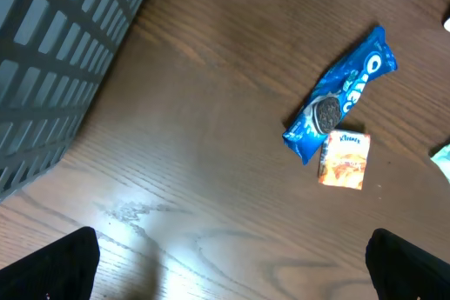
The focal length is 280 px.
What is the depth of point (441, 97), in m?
0.400
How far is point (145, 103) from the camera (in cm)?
35.3
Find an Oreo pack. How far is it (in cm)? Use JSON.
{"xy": [342, 83], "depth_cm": 34.9}
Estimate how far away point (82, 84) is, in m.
0.272
